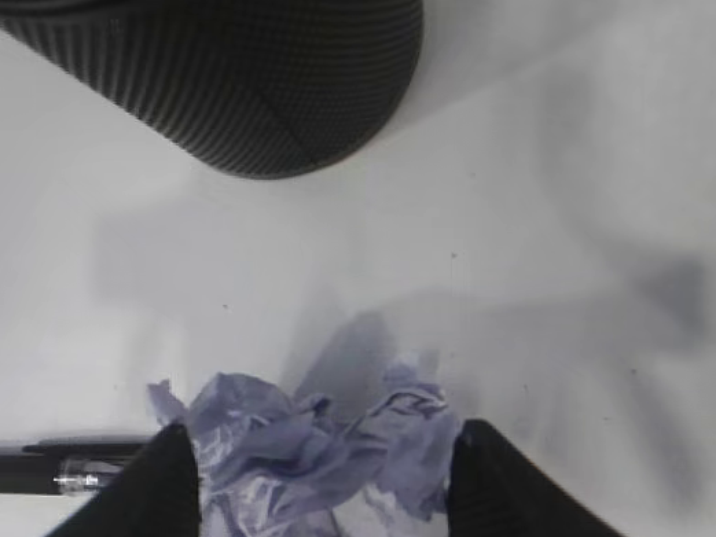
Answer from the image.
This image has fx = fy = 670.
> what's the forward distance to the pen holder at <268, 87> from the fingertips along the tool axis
2.7 cm
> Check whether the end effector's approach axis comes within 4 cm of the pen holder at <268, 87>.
No
